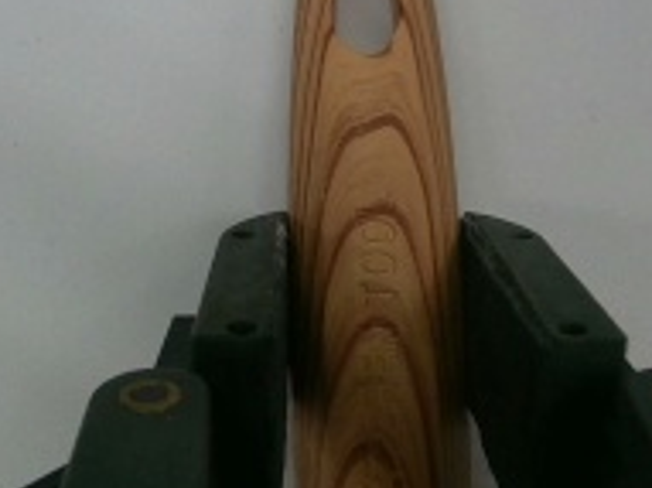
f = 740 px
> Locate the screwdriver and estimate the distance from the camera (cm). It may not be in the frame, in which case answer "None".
None
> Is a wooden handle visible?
Yes.
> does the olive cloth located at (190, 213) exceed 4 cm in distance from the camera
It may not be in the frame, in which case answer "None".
None
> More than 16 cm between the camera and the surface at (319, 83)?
No.
